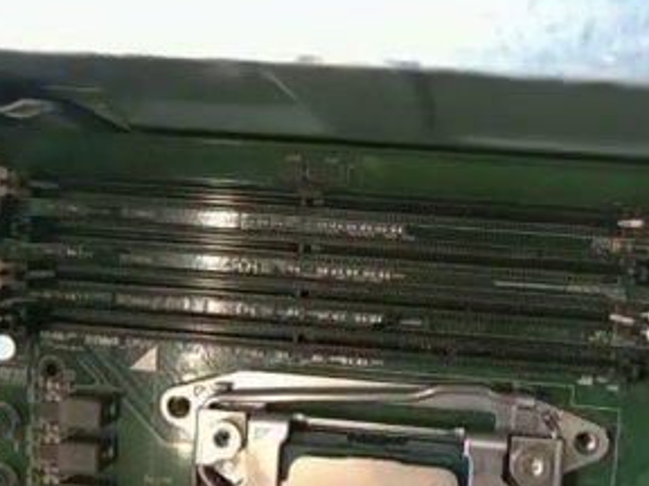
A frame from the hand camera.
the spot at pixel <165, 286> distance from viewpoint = 21.2 centimetres
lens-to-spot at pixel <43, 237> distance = 21.3 centimetres
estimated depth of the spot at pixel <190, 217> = 21.1 centimetres
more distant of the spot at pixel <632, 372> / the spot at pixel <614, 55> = The spot at pixel <632, 372>
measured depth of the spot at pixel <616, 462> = 19.8 centimetres
